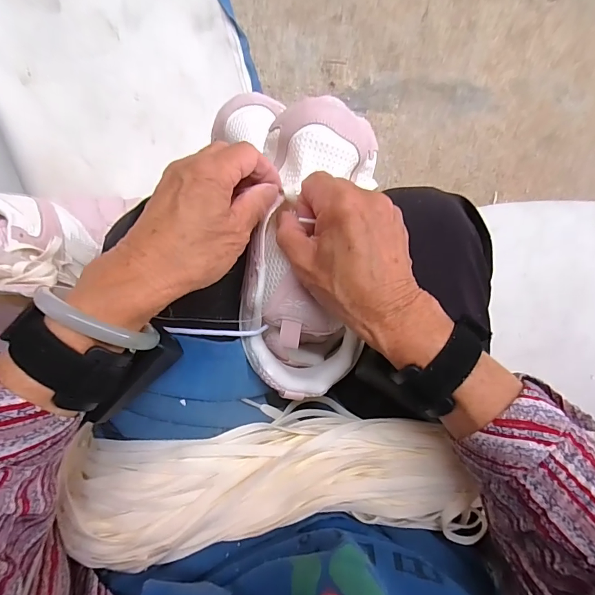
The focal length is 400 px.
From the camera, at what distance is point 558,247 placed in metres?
0.791

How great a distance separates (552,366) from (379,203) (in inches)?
28.40

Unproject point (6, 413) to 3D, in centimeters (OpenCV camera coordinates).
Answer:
(-13.4, 5.3, 18.2)

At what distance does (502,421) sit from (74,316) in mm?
231

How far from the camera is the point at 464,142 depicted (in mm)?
782

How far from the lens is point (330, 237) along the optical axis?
244mm

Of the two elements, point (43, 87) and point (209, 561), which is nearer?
point (209, 561)

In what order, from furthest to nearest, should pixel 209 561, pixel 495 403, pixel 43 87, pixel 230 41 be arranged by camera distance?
pixel 230 41
pixel 43 87
pixel 209 561
pixel 495 403

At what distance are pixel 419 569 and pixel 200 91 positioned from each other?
31.07 inches

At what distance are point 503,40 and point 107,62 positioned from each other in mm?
779

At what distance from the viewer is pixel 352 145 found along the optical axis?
30.0cm

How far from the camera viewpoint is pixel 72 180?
2.018 feet

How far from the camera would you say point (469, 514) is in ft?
1.008

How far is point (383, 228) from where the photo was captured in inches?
9.70

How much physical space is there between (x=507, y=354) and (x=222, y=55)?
0.786 metres

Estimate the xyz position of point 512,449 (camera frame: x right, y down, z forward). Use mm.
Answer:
(117, 83, 216)

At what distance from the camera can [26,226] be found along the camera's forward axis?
1.349 ft

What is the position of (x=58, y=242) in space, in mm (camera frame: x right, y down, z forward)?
(-239, -55, 396)

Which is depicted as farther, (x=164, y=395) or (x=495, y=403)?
(x=164, y=395)

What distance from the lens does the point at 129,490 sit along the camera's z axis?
27.8 centimetres

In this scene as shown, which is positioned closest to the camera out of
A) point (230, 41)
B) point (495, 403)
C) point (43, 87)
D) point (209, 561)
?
point (495, 403)

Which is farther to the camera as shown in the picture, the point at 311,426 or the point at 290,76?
the point at 290,76

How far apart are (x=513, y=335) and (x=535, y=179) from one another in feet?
1.062
